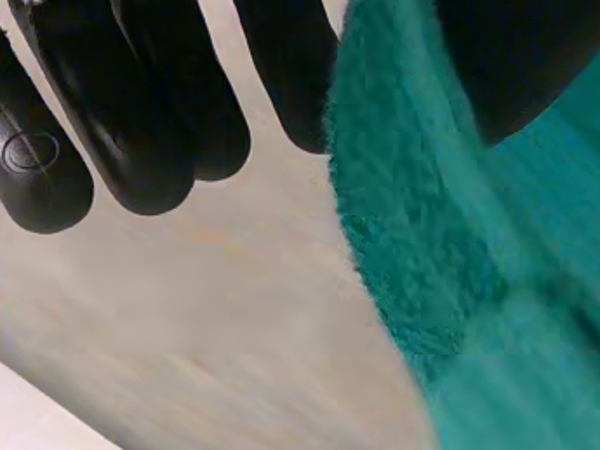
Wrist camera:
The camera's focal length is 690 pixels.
the depth at the point at (261, 89)?

approx. 0.627 metres

distance from camera to the point at (162, 318)?

approx. 0.640 metres

What's the depth of the point at (186, 297) in this frame?

approx. 0.637 metres

For this image, determine the depth of the point at (65, 297).

approx. 0.657 metres

Roughly how far is the point at (66, 294) from the point at (186, 297) in the actual scene?

approx. 0.126 metres

From the point at (261, 89), how far is the point at (122, 419)?

approx. 0.342 metres

Say the depth of the point at (66, 294).

approx. 0.657 metres

